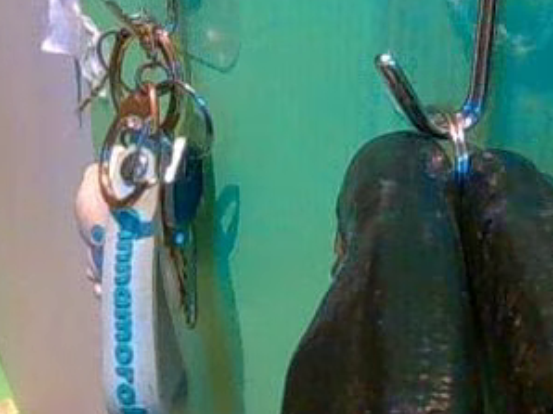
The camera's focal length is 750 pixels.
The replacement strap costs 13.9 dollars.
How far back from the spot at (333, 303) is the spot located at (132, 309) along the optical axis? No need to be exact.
12 cm
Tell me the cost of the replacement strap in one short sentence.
The replacement strap costs 13.9 dollars.
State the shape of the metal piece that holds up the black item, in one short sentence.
It is a rod bent into a hook.
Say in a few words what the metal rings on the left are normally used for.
Holding keys together.
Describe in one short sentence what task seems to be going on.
Things seem to be getting hung up on, or taken down from, a green surface.
